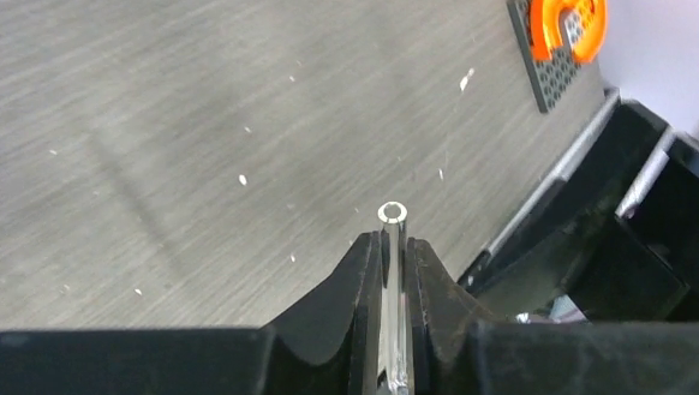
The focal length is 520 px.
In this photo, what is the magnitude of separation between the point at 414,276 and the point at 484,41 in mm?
404

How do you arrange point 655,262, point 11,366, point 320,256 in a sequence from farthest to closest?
point 320,256, point 655,262, point 11,366

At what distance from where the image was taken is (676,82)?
2.027 ft

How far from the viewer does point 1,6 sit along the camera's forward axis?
0.226 m

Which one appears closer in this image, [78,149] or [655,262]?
[655,262]

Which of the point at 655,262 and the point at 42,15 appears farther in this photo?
the point at 42,15

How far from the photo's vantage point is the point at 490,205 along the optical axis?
491 millimetres

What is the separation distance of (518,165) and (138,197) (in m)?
0.377

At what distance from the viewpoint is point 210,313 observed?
30.2 centimetres

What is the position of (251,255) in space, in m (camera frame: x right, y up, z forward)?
(-0.057, -0.034, 0.316)

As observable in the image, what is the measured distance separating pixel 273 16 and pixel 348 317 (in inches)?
10.38

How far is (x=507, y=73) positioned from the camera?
19.43 inches

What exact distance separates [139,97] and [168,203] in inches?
2.18

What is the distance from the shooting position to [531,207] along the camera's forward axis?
546 millimetres

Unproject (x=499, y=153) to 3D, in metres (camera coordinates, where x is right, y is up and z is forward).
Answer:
(0.146, 0.043, 0.492)

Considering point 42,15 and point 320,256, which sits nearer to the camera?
point 42,15

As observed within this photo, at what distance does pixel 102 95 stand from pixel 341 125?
15.1 centimetres

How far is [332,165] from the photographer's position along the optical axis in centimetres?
35.2

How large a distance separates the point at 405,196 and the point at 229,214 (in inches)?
5.92

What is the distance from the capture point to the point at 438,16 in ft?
1.369

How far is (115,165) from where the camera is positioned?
0.858 feet

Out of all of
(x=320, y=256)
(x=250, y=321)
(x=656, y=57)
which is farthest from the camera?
(x=656, y=57)

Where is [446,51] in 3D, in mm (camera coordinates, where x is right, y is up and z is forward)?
(81, 123, 425)
